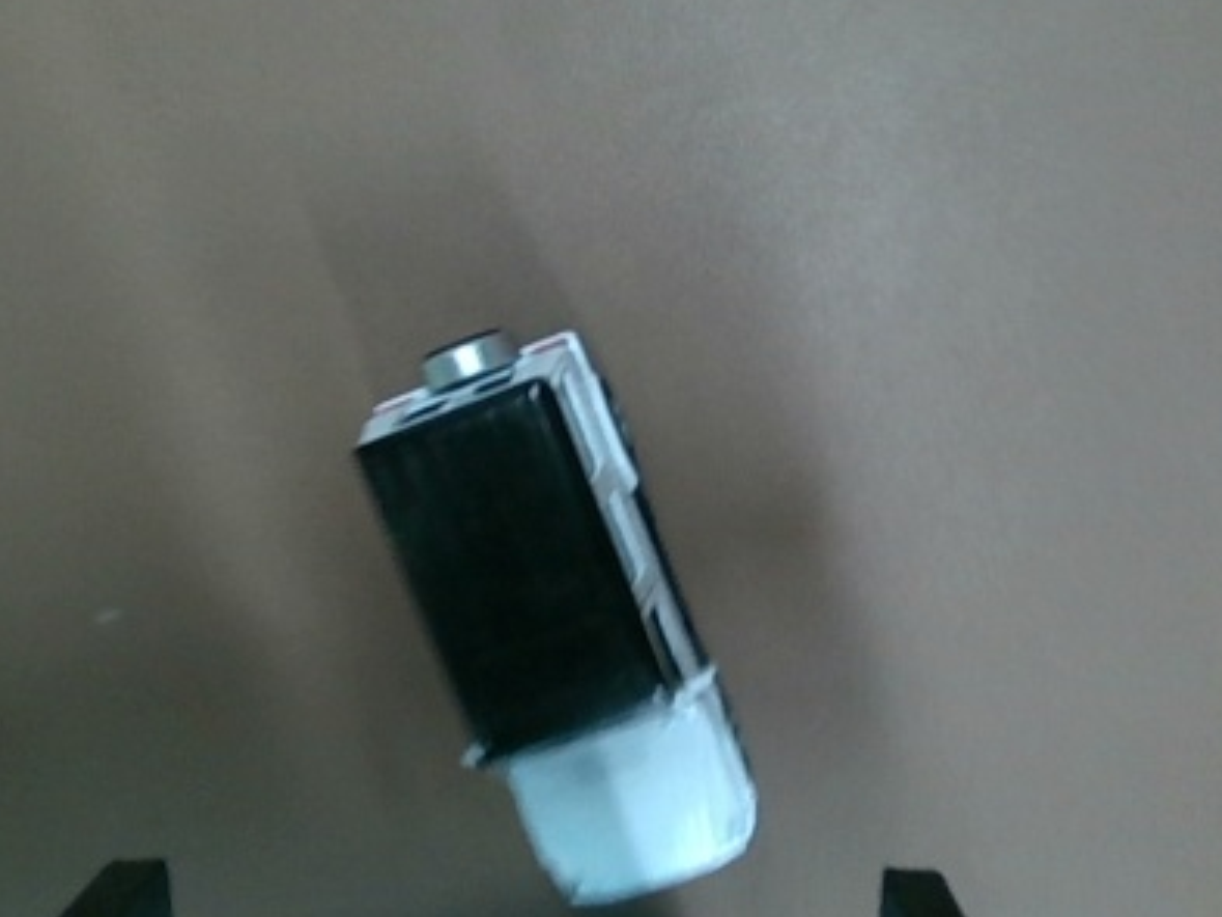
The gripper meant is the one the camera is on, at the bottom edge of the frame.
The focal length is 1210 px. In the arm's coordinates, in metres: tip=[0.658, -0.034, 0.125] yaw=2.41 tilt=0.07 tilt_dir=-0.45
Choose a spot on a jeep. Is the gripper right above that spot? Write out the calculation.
Jeep: pixel (551, 613)
Spot straight below the gripper: (581, 723)
Error right in the image ≈ -0.005 m
Error up in the image ≈ 0.021 m
Image right, in the arm's axes = (cos(yaw), sin(yaw)) = (cos(2.41), sin(2.41)) = (-0.744, 0.668)
Image up, in the arm's axes = (-sin(yaw), cos(yaw)) = (-0.668, -0.744)
Move = error right * image right + error up * image up = -0.005 * (-0.744, 0.668) + 0.021 * (-0.668, -0.744) = (-0.010, -0.019) m
Goal = tip + move = (0.658, -0.034) + (-0.010, -0.019) = (0.648, -0.053) m
Length of the move = sqrt((-0.010)^2 + (-0.019)^2) = 0.021 m
Lined up (within 0.02 m)? 0.021 >= 0.02, so no
